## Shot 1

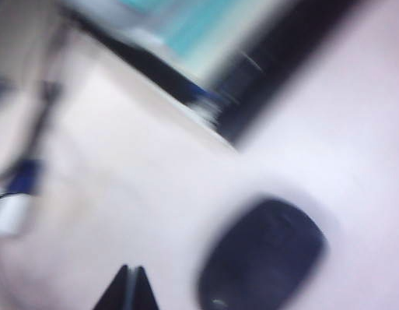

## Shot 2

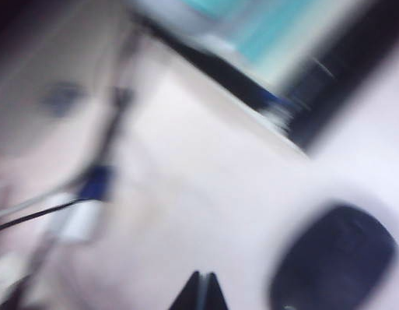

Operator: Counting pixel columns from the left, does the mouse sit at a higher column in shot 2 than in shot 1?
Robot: Yes
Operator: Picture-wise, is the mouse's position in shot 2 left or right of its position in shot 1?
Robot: Right
